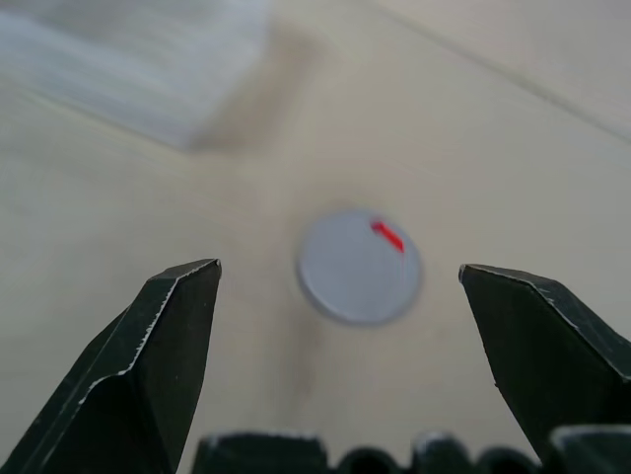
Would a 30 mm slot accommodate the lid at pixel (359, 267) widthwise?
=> no
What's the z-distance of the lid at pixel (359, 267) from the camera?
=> 177 mm
